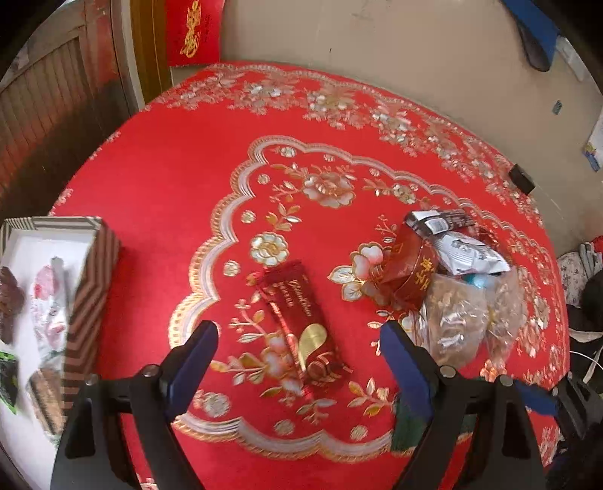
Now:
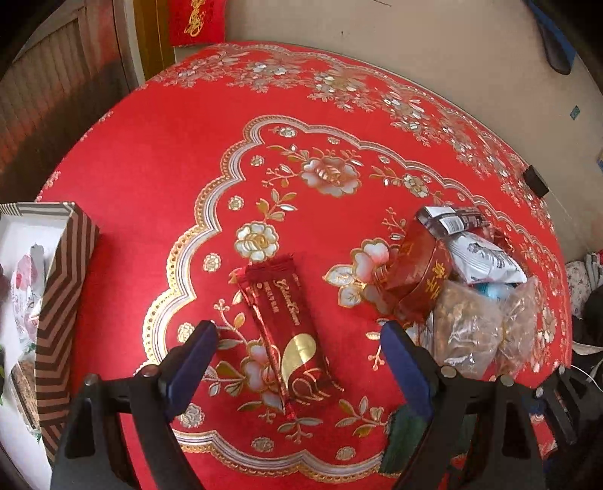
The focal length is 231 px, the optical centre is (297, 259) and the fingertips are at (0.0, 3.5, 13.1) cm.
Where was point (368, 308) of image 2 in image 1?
[368, 302]
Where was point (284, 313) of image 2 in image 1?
[297, 307]
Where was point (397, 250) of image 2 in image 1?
[389, 251]
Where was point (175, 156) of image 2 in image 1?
[186, 176]
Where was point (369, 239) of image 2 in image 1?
[365, 243]
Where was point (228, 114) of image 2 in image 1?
[232, 136]
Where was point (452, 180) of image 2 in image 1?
[438, 186]
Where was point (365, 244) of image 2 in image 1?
[362, 248]
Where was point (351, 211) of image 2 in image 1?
[348, 220]
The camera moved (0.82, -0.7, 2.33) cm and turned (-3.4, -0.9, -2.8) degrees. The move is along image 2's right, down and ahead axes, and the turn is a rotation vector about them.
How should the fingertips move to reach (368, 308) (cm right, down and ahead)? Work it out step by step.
Same point in image 1: (368, 302)
Lens distortion: too large to triangulate
Estimated depth ≈ 13.6 cm
Right of the camera ≈ 4.4 cm
Down from the camera ≈ 3.1 cm
Offset = (right, down, depth) − fingertips = (4.4, 3.1, 13.6) − (0.0, 3.5, 13.1) = (4.4, -0.4, 0.5) cm
Would closing now pinch that exact spot? maybe
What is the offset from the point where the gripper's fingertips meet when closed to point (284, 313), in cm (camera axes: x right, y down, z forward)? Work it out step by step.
Same point in image 1: (297, 307)
Lens distortion: small
Without the rotation = (297, 307) rotated by (3.4, 0.9, 2.8) degrees = (299, 293)
Disparity in y = 293 − 313 = -20 px
Pixels from centre = 293 − 259 = 34 px
Depth = (focal length × move down − pixels from centre × move ahead) ÷ disparity = (231 × (-0.7) − 34 × 2.33) ÷ (-20) = (-161.7 − 79.22) ÷ (-20) = -240.92 ÷ (-20) = 12.0 cm
Right of the camera = (x − centre x) × depth ÷ focal length = (284 − 297) × 12.0 ÷ 231 = -0.7 cm
Down from the camera = (y − centre y) × depth ÷ focal length = (313 − 259) × 12.0 ÷ 231 = 2.8 cm
Offset = (right, down, depth) − fingertips = (-0.7, 2.8, 12.0) − (0.0, 3.5, 13.1) = (-0.7, -0.7, -1.1) cm
Would closing now pinch that exact spot? yes
